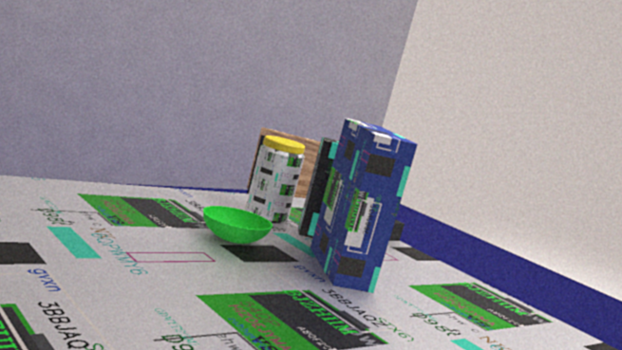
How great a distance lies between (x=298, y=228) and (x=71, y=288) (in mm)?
533

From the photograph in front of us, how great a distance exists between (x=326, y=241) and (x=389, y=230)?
118 mm

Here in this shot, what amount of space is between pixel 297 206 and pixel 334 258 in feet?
1.407

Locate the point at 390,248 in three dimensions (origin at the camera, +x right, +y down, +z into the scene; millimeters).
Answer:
(146, 136, 1195)

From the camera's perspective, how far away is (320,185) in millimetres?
1109

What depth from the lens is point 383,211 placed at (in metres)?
0.895

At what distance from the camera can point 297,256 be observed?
99.8 cm

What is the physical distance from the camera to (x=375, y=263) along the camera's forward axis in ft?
2.985

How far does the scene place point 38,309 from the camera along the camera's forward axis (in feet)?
1.995

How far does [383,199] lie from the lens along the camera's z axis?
89.1cm

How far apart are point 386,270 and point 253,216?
0.763 ft

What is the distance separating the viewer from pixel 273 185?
3.727 feet

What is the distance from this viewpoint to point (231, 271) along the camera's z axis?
853 mm

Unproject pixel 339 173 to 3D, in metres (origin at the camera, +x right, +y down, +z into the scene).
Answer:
(0.043, -0.003, 0.990)

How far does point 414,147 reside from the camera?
2.900ft

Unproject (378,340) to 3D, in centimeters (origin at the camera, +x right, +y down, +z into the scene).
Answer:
(7.8, 19.3, 75.5)
